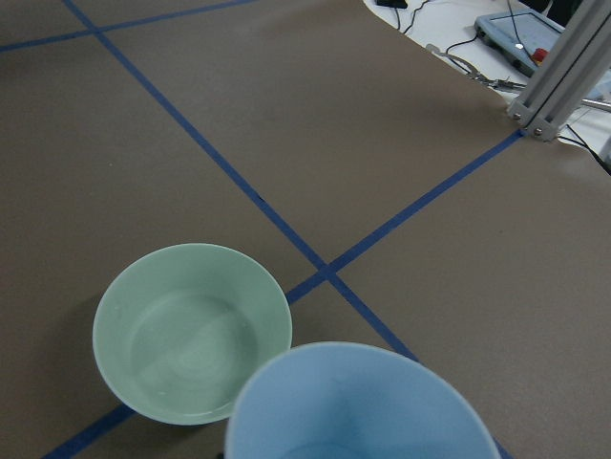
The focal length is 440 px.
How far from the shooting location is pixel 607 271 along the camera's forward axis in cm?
41.5

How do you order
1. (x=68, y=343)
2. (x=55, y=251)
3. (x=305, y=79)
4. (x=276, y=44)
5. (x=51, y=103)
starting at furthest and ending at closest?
1. (x=276, y=44)
2. (x=305, y=79)
3. (x=51, y=103)
4. (x=55, y=251)
5. (x=68, y=343)

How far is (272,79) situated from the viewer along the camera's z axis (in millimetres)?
497

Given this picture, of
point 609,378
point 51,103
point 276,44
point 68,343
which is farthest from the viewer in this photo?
point 276,44

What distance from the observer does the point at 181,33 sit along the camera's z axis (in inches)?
20.51

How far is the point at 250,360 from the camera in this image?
0.30 m

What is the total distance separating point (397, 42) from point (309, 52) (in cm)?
13.7

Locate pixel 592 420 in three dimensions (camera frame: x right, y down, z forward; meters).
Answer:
(0.218, 0.146, 0.333)

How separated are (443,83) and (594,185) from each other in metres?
0.21

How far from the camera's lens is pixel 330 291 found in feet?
1.15

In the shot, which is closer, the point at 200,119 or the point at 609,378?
the point at 609,378

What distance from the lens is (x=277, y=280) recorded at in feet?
1.14

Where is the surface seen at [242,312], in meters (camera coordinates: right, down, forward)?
(-0.046, 0.061, 0.317)

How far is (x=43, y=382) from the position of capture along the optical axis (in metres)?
0.28

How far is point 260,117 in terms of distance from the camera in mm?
454

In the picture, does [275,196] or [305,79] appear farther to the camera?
[305,79]

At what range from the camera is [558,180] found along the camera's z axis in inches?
18.71

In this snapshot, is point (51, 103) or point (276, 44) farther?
point (276, 44)

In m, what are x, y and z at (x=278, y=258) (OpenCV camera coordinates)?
(-0.022, 0.025, 0.360)

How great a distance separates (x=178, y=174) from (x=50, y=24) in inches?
10.99

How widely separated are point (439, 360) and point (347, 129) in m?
0.25

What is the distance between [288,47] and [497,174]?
0.947 ft

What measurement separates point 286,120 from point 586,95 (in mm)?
356
